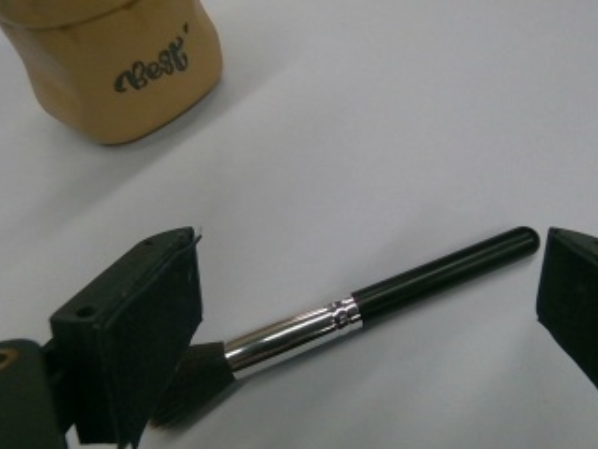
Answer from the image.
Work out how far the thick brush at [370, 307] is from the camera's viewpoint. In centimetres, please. ~13.9 centimetres
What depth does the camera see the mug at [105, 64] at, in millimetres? ~160 millimetres
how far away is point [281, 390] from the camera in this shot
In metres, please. ~0.138 metres
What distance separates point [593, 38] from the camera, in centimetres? ~20.2 centimetres
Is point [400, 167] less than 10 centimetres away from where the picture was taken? No
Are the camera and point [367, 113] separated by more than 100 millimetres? Yes
